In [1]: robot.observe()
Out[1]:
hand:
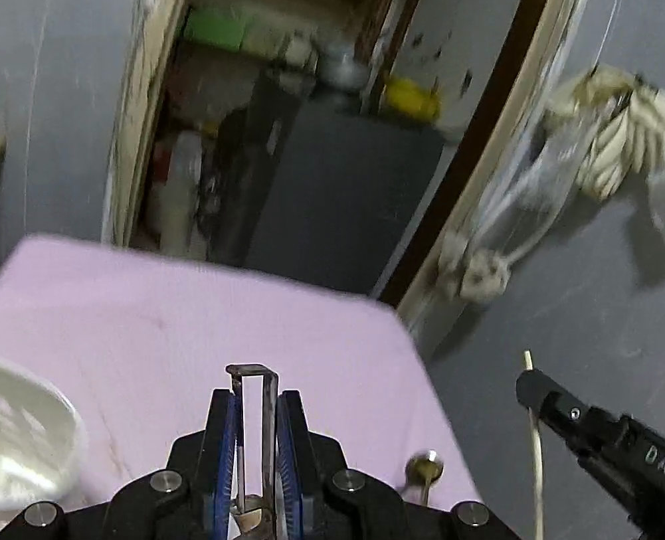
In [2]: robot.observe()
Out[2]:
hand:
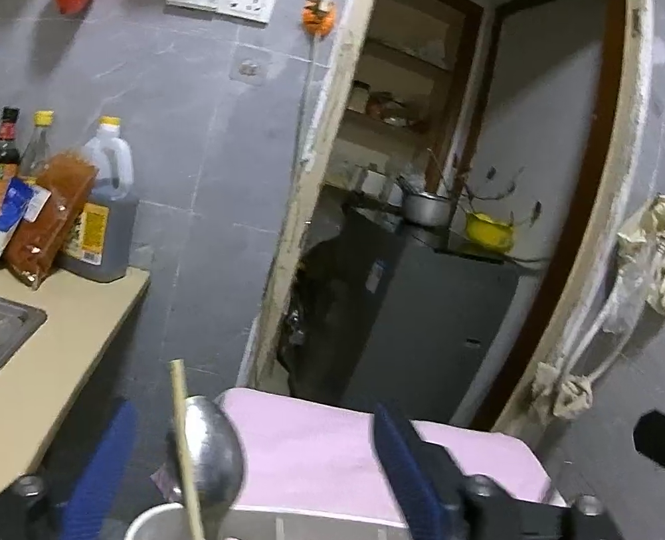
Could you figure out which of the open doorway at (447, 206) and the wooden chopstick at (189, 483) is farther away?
Of the two, the open doorway at (447, 206) and the wooden chopstick at (189, 483), the farther is the open doorway.
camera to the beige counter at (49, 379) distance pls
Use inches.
In this image, the depth of the beige counter at (49, 379) is roughly 12.8 in.
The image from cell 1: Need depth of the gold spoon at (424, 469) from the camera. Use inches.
Looking through the camera, the gold spoon at (424, 469) is about 13.3 in away.
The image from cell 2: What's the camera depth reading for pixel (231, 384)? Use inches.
The distance from the camera to pixel (231, 384) comes out to 30.3 in.
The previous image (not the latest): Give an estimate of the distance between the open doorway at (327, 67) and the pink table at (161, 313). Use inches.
Going straight from the open doorway at (327, 67) to the pink table at (161, 313) covers 47.0 in.
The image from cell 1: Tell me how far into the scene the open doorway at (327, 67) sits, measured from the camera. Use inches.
The z-distance from the camera to the open doorway at (327, 67) is 50.3 in.
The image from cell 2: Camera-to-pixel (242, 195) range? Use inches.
The distance between the lens and pixel (242, 195) is 26.0 in.
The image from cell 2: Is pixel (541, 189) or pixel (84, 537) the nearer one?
Of pixel (84, 537) and pixel (541, 189), the one nearer the lens is pixel (84, 537).
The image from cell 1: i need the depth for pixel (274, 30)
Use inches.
Along the camera's viewing axis, pixel (274, 30) is 65.6 in out.
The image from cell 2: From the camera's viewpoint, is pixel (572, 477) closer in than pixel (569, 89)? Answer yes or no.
Yes
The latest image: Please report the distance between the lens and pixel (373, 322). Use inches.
Pixel (373, 322) sits 47.2 in from the camera.
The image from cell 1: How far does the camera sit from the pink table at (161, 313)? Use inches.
The estimated depth of the pink table at (161, 313) from the camera is 13.6 in.
